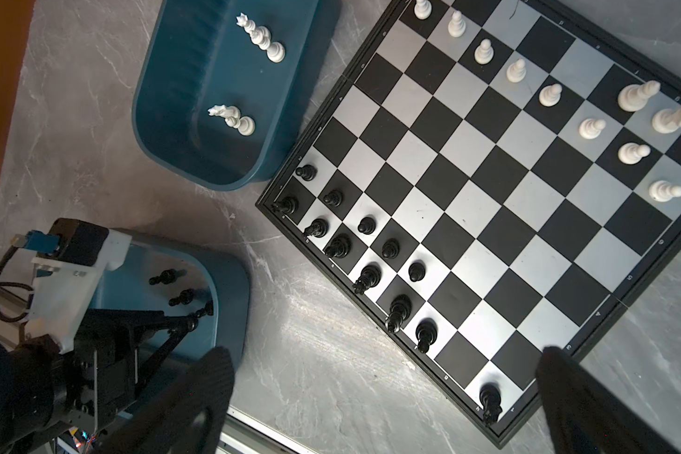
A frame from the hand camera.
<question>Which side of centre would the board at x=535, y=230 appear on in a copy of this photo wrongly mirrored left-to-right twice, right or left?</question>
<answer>right</answer>
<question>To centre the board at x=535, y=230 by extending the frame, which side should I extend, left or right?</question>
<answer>right</answer>
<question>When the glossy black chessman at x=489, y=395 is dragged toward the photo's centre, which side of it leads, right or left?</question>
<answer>left</answer>
